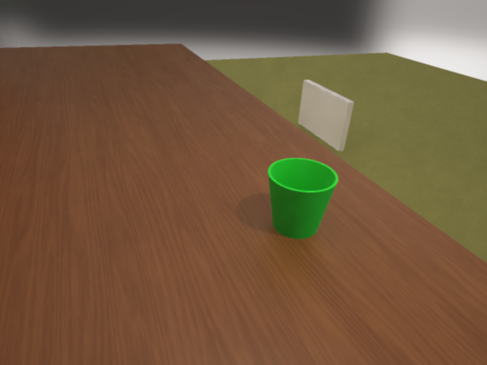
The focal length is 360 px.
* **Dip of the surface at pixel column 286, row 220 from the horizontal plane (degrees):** 81°
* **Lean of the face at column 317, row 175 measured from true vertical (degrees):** 10°
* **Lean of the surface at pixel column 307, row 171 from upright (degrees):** 10°
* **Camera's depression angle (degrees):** 31°
